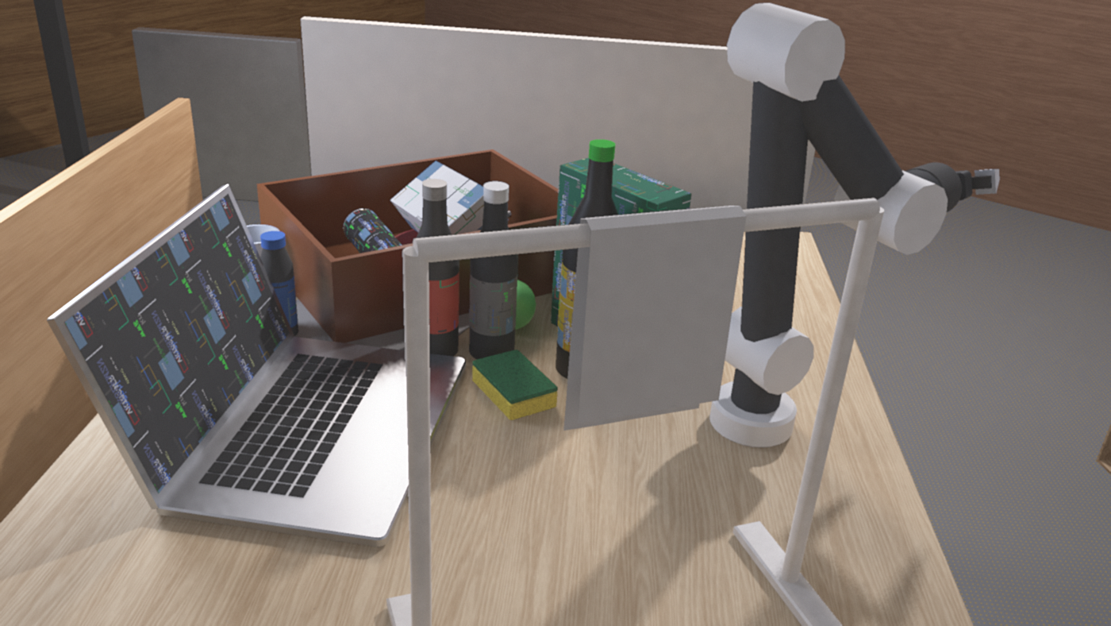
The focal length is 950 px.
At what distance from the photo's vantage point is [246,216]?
11.036ft

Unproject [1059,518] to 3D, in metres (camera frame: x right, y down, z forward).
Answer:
(1.126, 0.459, 2.129)

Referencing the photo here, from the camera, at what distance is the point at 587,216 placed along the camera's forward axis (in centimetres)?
111.3

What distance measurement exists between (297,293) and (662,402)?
77.3cm

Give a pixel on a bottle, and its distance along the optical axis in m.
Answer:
(493, 284), 1.178 m

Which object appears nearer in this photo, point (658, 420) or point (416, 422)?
point (416, 422)

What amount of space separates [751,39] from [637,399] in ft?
1.271

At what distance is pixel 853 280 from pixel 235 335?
70.9 cm

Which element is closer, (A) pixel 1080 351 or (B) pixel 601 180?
(B) pixel 601 180

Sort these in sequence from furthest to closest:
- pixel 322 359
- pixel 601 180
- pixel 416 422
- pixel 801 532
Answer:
pixel 322 359 > pixel 601 180 > pixel 801 532 > pixel 416 422

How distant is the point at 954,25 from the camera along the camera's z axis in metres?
3.764

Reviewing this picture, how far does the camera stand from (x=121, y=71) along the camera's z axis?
4.025 meters

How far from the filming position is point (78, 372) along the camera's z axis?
0.870m

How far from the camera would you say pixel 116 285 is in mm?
929

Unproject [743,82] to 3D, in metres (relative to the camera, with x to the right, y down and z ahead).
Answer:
(0.336, -0.412, 1.702)

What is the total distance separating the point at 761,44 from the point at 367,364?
1.998 feet

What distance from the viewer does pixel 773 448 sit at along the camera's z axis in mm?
1099

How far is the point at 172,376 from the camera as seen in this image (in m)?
0.988
